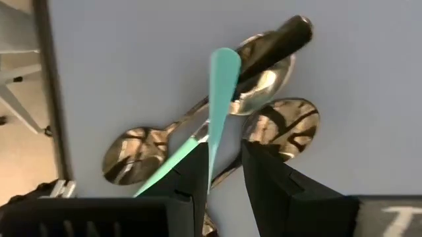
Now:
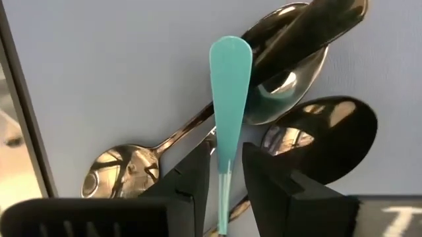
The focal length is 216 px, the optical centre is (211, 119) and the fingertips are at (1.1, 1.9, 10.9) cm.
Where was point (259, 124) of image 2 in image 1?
[241, 115]
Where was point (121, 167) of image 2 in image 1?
[141, 142]
